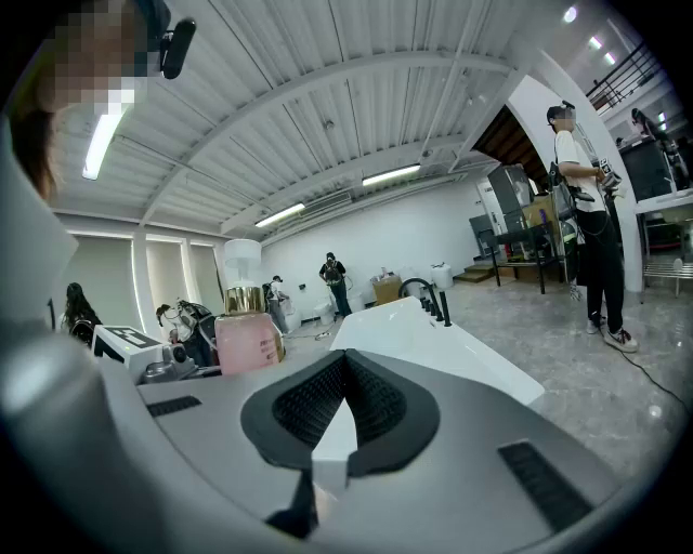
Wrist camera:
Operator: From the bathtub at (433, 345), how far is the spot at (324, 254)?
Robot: ~3.49 metres.
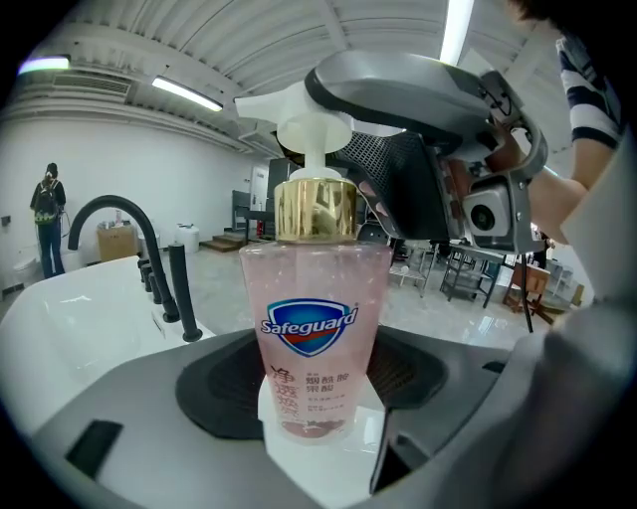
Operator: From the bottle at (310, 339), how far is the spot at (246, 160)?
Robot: ~4.75 metres.
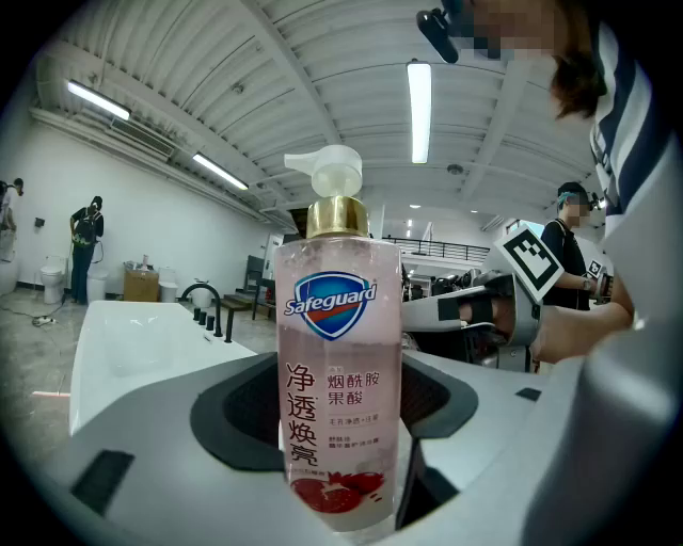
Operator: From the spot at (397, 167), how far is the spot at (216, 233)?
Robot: ~3.99 metres.
